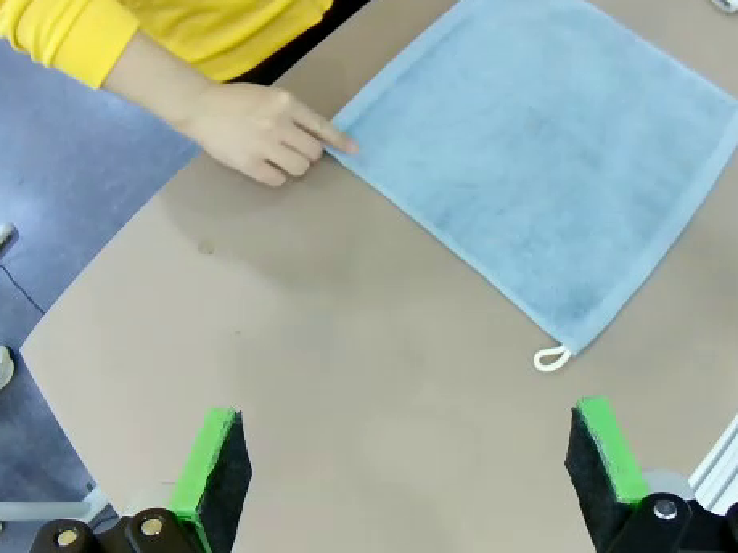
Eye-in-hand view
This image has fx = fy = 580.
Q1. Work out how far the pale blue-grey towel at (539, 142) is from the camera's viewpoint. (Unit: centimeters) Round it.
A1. 56

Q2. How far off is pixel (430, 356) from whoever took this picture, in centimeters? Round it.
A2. 52

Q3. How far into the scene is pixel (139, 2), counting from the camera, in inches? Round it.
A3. 23

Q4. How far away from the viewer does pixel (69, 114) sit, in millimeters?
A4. 1927

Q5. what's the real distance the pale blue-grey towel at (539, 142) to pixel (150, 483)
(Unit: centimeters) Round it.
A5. 52

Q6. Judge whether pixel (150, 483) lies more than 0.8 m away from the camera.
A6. no

